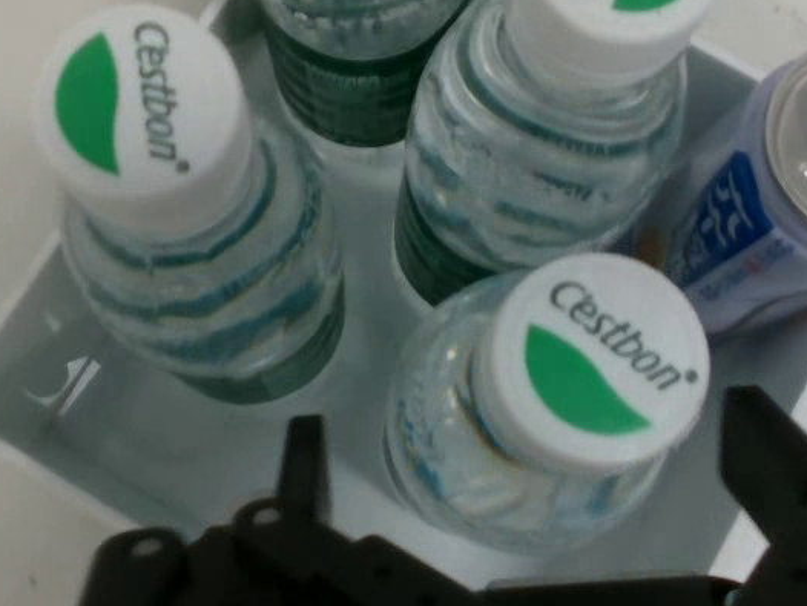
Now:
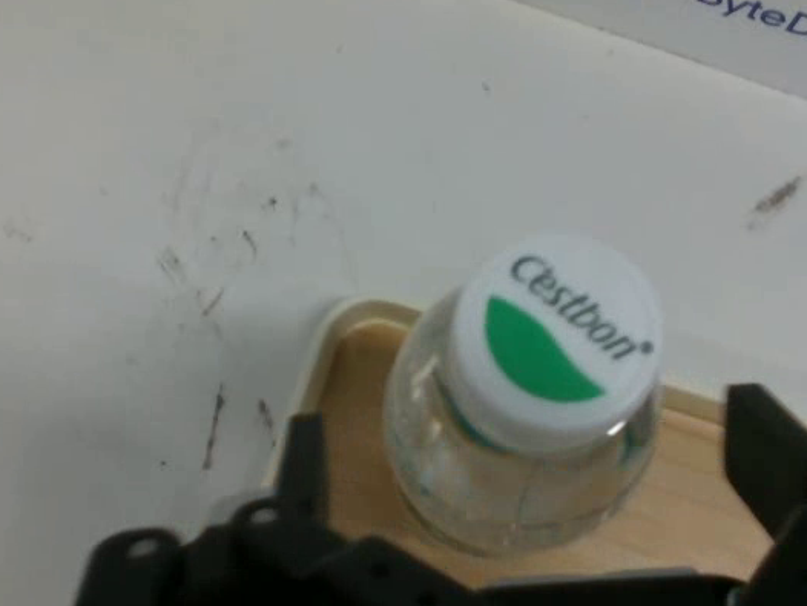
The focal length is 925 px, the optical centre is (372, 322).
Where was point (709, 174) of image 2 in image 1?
out of view
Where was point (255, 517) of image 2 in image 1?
on the gripper
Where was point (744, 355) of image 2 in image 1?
out of view
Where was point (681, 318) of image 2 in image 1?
out of view
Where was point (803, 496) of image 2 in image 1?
on the gripper
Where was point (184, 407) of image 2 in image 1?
out of view
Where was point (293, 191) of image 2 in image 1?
out of view
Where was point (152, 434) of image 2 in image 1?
out of view
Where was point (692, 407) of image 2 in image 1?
out of view
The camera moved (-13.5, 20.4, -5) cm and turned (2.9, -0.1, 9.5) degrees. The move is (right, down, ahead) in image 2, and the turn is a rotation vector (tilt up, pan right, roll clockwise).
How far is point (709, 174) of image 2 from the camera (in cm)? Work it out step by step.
In image 1: out of view, so can't triangulate
Depth ~ 34.0 cm
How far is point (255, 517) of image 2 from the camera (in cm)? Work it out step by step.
In image 1: it moves with the camera, so can't triangulate
Depth ~ 13.6 cm
